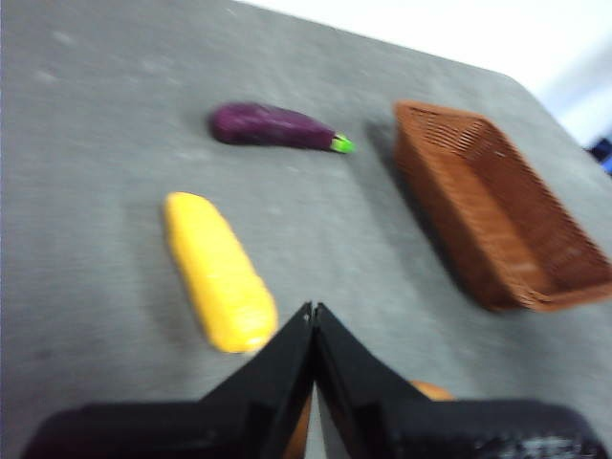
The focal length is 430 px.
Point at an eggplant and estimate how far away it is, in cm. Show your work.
Position in the image: (239, 123)
Endpoints: (280, 144), (283, 109)
Span in pixels = √((283 - 280)² + (144 - 109)²) = 35 px
Physical span ≈ 3.6 cm
Depth = focal length · physical span / span in pixels = 430 · 3.6 / 35 = 44.2 cm
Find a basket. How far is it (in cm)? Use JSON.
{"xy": [519, 252], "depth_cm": 53.4}
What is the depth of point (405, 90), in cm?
72.5
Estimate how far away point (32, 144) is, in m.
0.33
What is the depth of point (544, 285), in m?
0.51
